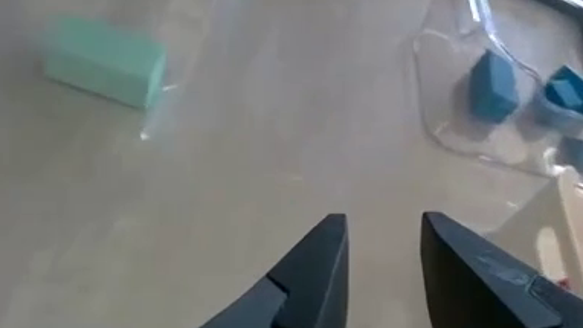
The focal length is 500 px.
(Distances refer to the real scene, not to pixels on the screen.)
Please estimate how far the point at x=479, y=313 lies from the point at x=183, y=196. around 9.6 inches
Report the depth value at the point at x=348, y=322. around 11.4 inches
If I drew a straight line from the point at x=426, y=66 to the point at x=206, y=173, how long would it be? around 9.2 inches
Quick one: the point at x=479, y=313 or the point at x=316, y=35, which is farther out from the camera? the point at x=316, y=35
